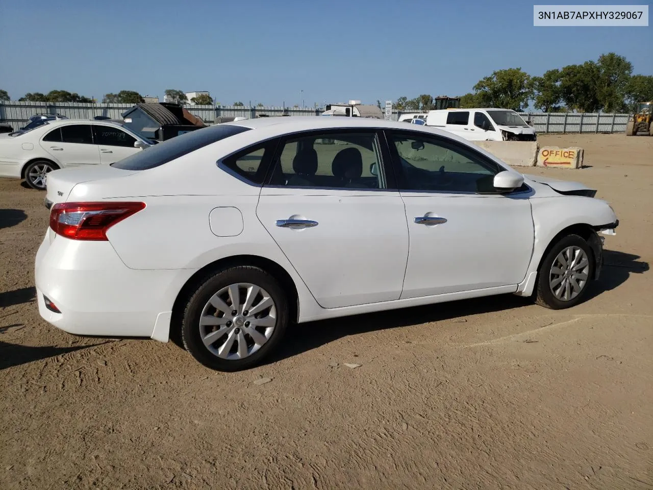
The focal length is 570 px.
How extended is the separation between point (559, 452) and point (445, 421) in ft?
2.10

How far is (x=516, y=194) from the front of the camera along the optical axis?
4922 millimetres

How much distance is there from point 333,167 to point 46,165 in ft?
33.4

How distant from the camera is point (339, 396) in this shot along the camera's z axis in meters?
3.67

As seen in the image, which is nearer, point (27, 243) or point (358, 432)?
point (358, 432)

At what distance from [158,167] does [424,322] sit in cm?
261

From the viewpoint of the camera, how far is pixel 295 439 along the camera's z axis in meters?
3.19

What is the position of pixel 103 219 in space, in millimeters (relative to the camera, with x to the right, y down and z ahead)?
(-1347, -153, 3463)

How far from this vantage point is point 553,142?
118 feet

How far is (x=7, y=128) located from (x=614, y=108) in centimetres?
5228

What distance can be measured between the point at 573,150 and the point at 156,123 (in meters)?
13.9

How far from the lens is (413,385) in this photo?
3816 mm

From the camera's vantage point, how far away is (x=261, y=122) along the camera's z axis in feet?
14.4

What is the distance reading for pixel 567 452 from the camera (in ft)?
10.2

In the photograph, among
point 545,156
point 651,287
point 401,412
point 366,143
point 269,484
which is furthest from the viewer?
point 545,156

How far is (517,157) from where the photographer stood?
20969 mm

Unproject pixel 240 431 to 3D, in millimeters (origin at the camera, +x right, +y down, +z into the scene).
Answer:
(-488, 1058, 3250)

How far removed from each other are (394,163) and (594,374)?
2099 millimetres

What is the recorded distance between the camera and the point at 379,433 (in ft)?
10.7

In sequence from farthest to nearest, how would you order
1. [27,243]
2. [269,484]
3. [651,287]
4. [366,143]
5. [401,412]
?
1. [27,243]
2. [651,287]
3. [366,143]
4. [401,412]
5. [269,484]

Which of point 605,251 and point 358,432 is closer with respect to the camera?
point 358,432

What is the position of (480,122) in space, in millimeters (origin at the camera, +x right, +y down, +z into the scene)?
(6803, -5404, 25328)
